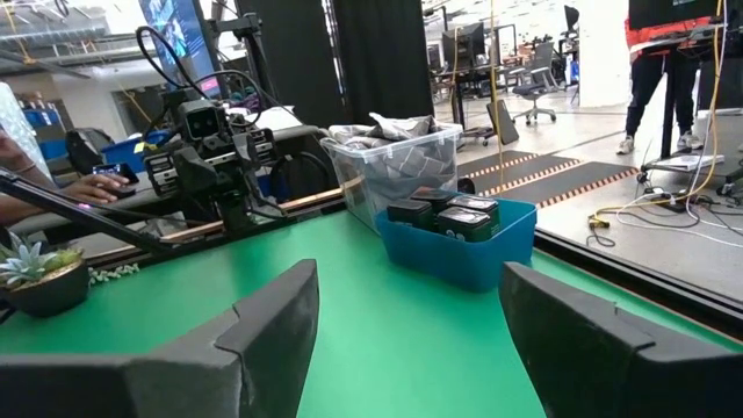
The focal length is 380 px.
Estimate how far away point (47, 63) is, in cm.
393.7
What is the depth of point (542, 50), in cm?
501.2
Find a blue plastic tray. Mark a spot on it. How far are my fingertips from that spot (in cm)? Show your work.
Where the fingertips would meet: at (413, 275), depth ~ 10.9 cm
Blue plastic tray: at (466, 262), depth ~ 41.4 cm
Forward = object depth - fingertip depth = 41.4 - 10.9 = 30.5 cm
Right of the fingertips ~ 8.7 cm
Down from the fingertips ~ 3.8 cm
Straight-line distance = sqrt(forward**2 + right**2 + down**2) = sqrt(30.5**2 + 8.7**2 + 3.8**2) = 31.9 cm
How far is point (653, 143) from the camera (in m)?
3.28
